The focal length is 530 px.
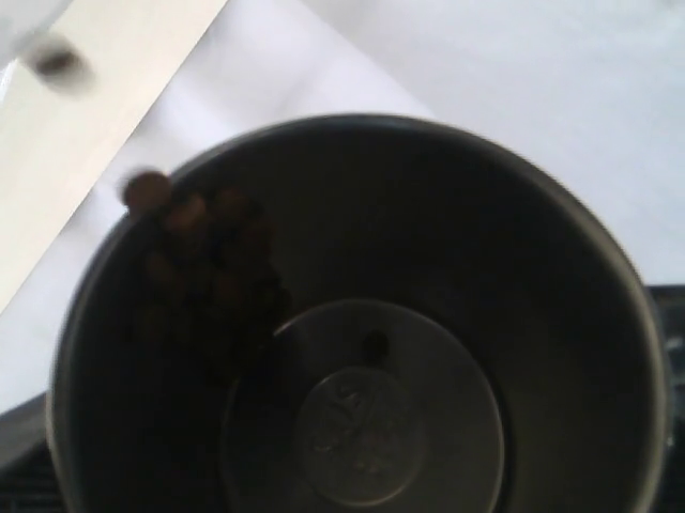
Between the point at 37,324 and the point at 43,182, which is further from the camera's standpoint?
the point at 37,324

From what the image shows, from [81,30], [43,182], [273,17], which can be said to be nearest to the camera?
[81,30]

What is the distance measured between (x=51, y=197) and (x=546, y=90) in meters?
0.48

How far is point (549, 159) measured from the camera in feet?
1.65

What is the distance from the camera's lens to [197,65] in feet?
1.79

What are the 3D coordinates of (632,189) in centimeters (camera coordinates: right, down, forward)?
(26.8, -4.3, 49.1)

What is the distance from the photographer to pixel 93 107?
0.46 m

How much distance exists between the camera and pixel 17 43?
0.34 meters

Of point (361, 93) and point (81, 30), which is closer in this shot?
point (81, 30)

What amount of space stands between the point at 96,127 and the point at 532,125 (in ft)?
1.33

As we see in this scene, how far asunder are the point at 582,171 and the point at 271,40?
0.33 metres

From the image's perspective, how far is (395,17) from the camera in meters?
0.52

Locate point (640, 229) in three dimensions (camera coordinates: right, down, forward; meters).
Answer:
(0.275, -0.007, 0.491)

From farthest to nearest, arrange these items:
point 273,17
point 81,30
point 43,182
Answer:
1. point 273,17
2. point 43,182
3. point 81,30

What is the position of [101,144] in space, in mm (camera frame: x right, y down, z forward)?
(-234, -89, 517)

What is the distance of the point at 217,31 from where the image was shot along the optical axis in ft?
1.78

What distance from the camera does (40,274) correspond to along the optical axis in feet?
1.89

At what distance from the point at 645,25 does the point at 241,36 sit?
1.264 ft

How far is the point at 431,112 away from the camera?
51.6 cm

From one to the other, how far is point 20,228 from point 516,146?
472 millimetres

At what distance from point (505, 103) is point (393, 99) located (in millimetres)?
107

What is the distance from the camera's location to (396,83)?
20.47 inches
